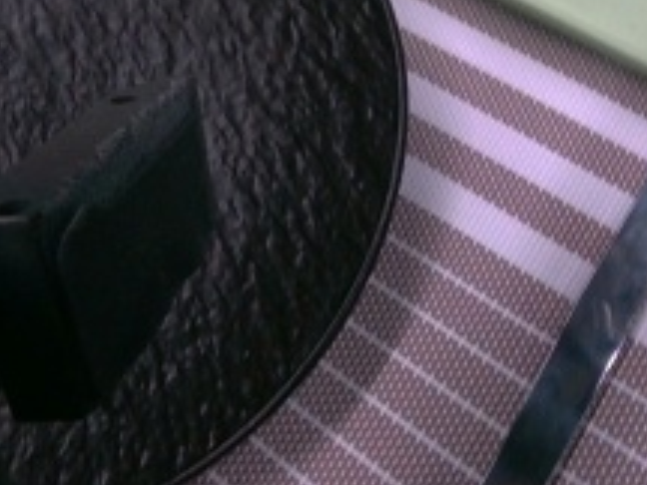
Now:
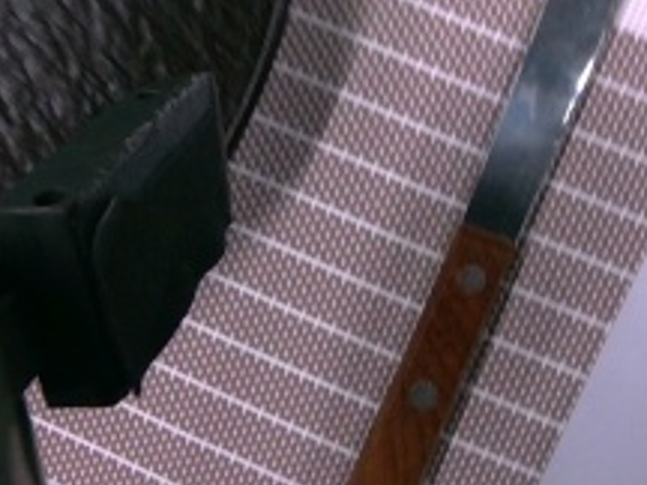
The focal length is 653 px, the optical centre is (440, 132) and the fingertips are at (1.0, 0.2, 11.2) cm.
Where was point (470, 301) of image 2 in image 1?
out of view
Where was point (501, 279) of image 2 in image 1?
out of view
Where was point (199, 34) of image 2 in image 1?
[293, 284]
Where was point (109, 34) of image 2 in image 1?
[222, 270]
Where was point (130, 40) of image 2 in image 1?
[237, 277]
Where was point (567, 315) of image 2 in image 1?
out of view
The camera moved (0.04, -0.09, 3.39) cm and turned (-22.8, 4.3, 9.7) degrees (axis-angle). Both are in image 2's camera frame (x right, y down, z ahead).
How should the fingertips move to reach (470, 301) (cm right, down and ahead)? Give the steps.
Match in image 1: out of view, so can't triangulate
Depth ≈ 14.1 cm
Right of the camera = (x - centre x) * depth / focal length = (470 - 440) * 14.1 / 653 = 0.6 cm
Down from the camera = (y - centre y) * depth / focal length = (301 - 132) * 14.1 / 653 = 3.6 cm
Offset = (right, down, depth) - fingertips = (0.6, 3.6, 14.1) - (1.0, 0.2, 11.2) = (-0.4, 3.4, 2.9) cm
Would the fingertips close on that exact spot? no
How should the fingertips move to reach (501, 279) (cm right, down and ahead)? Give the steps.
Match in image 1: out of view, so can't triangulate
Depth ≈ 14.1 cm
Right of the camera = (x - centre x) * depth / focal length = (501 - 440) * 14.1 / 653 = 1.3 cm
Down from the camera = (y - centre y) * depth / focal length = (279 - 132) * 14.1 / 653 = 3.2 cm
Offset = (right, down, depth) - fingertips = (1.3, 3.2, 14.1) - (1.0, 0.2, 11.2) = (0.3, 3.0, 2.9) cm
Would the fingertips close on that exact spot? no
